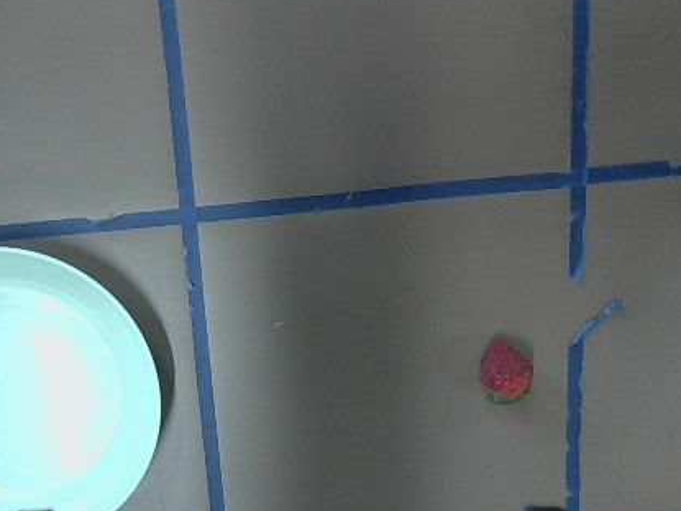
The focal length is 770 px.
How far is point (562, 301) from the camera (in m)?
0.48
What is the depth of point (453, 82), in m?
0.45
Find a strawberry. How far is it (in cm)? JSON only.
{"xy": [504, 367], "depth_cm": 46.9}
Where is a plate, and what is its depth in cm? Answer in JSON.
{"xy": [5, 386], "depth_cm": 49.6}
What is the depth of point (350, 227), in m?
0.47
